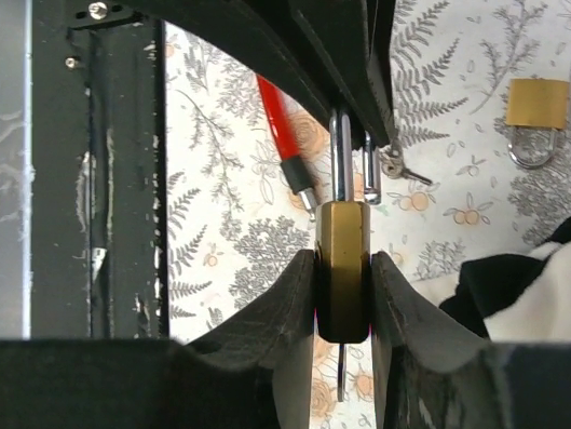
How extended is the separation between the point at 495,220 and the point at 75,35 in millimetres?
375

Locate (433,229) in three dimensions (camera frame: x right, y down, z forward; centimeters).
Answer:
(10.2, 1.0, 31.0)

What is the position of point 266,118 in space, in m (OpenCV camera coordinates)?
(-0.014, -0.073, 0.357)

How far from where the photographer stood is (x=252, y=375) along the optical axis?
0.199 ft

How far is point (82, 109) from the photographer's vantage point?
410mm

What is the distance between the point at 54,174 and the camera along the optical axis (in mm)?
416

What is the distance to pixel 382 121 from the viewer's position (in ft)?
0.485

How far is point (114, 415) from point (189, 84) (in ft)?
1.220

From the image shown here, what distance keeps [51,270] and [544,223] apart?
38.3 cm

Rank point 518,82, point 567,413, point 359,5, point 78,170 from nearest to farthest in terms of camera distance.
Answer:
point 567,413
point 359,5
point 518,82
point 78,170

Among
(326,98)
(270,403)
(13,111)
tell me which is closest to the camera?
(270,403)

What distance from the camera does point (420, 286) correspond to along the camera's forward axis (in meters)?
0.302

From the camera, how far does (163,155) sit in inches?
15.27

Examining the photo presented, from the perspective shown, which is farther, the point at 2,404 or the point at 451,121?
the point at 451,121

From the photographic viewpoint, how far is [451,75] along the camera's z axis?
1.020 feet

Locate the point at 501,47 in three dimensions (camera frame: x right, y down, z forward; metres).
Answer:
(0.148, -0.115, 0.300)

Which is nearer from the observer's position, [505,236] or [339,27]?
[339,27]

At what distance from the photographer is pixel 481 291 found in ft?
0.799

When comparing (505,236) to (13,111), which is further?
(13,111)

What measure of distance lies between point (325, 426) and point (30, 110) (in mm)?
357

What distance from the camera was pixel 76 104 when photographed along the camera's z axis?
16.25 inches

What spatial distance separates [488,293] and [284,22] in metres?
0.189

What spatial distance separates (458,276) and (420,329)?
231 millimetres
